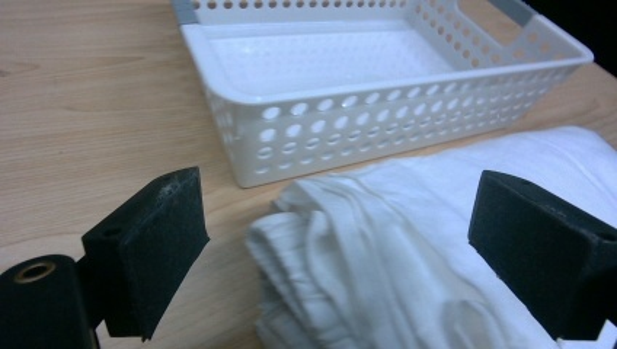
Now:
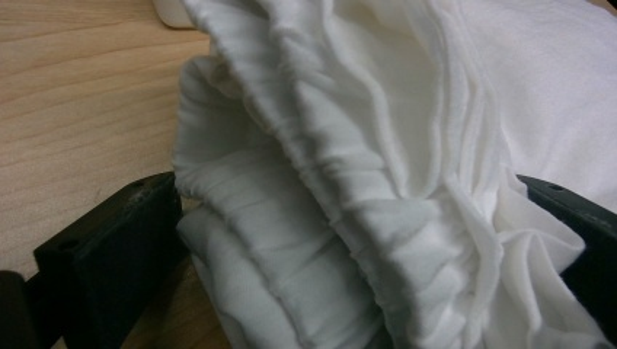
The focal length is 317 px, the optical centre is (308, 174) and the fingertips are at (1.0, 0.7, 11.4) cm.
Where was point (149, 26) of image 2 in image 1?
[231, 189]
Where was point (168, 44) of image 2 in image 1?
[242, 200]
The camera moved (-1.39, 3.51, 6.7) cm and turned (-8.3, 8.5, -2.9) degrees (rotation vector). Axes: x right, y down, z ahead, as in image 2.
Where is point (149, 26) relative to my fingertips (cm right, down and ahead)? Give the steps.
Match in image 1: (231, 189)
Lens distortion: small
Without the rotation = (231, 189) rotated by (8.3, -8.5, 2.9) degrees = (179, 137)
Parallax in y = 137 - 26 = 111 px
Pixels from centre = 137 - 174 = -37 px
Depth = (focal length × move down - pixels from centre × move ahead) / parallax = (317 × 3.51 - (-37) × 6.7) / 111 = (1112.67 - (-247.9)) / 111 = 1360.57 / 111 = 12.3 cm
Right of the camera = (x - centre x) × depth / focal length = (149 - 308) × 12.3 / 317 = -6.2 cm
Down from the camera = (y - centre y) × depth / focal length = (26 - 174) × 12.3 / 317 = -5.7 cm
Offset = (right, down, depth) - fingertips = (-6.2, -5.7, 12.3) - (1.0, 0.7, 11.4) = (-7.2, -6.4, 0.9) cm
Between the fingers? no
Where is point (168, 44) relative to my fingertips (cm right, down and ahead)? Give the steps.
Match in image 1: (242, 200)
Lens distortion: small
Without the rotation = (242, 200) rotated by (8.3, -8.5, 2.9) degrees = (191, 149)
Parallax in y = 149 - 44 = 105 px
Pixels from centre = 149 - 174 = -25 px
Depth = (focal length × move down - pixels from centre × move ahead) / parallax = (317 × 3.51 - (-25) × 6.7) / 105 = (1112.67 - (-167.5)) / 105 = 1280.17 / 105 = 12.2 cm
Right of the camera = (x - centre x) × depth / focal length = (168 - 308) × 12.2 / 317 = -5.4 cm
Down from the camera = (y - centre y) × depth / focal length = (44 - 174) × 12.2 / 317 = -5.0 cm
Offset = (right, down, depth) - fingertips = (-5.4, -5.0, 12.2) - (1.0, 0.7, 11.4) = (-6.4, -5.7, 0.8) cm
Between the fingers? no
